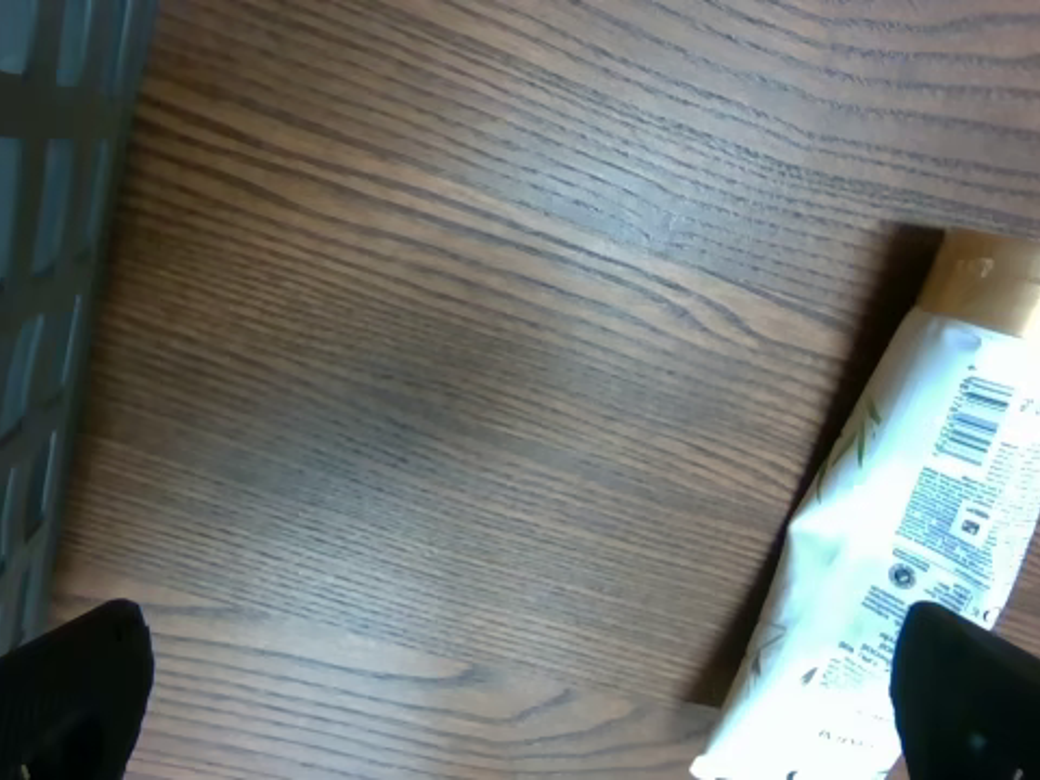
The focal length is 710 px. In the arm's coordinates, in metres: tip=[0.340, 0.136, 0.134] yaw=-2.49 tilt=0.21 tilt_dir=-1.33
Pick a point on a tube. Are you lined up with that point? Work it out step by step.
Tube: pixel (913, 523)
Spot straight below the gripper: (471, 379)
Error right in the picture ≈ 0.148 m
Error up in the picture ≈ -0.046 m
Picture right, in the arm's axes = (cos(yaw), sin(yaw)) = (cos(-2.49), sin(-2.49)) = (-0.795, -0.606)
Picture up, in the arm's axes = (-sin(yaw), cos(yaw)) = (0.606, -0.795)
Move = error right × picture right + error up × picture up = 0.148 × (-0.795, -0.606) + (-0.046) × (0.606, -0.795) = (-0.146, -0.053) m
Goal = tip + move = (0.340, 0.136) + (-0.146, -0.053) = (0.194, 0.083) m
Length of the move = √((-0.146)² + (-0.053)²) = 0.155 m
Lined up (within 0.02 m)? 0.155 ≥ 0.02, so no
